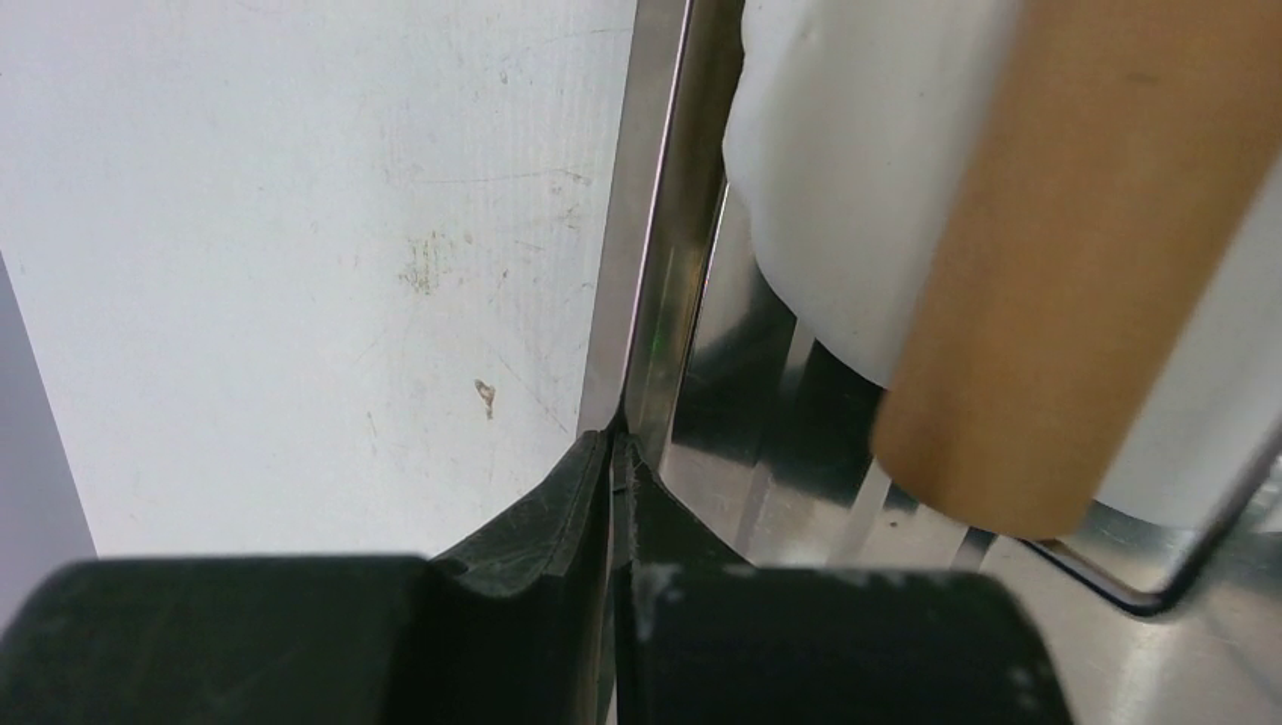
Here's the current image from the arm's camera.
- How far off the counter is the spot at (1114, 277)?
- Roughly 1.5 inches
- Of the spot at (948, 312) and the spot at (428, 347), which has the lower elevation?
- The spot at (428, 347)
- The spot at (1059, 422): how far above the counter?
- Roughly 1.5 inches
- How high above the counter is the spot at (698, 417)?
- Roughly 0.0 inches
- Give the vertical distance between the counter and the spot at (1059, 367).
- Roughly 1.5 inches
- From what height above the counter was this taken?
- Roughly 5.0 inches
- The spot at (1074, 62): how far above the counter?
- Roughly 1.4 inches
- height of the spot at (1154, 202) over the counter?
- Roughly 1.5 inches
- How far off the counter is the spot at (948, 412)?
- Roughly 1.5 inches
